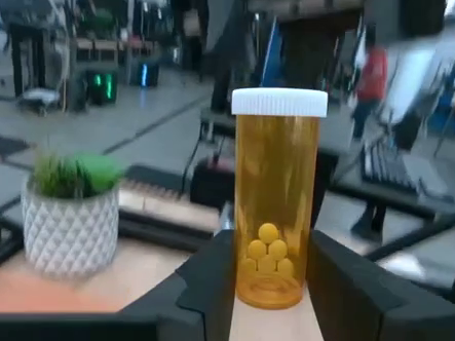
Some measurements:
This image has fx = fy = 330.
What is the longest measurement of the round white cap seen at (279, 103)? roughly 1.0 in
From where this photo was taken, how far away is the round white cap seen at (279, 103)? roughly 3.3 in
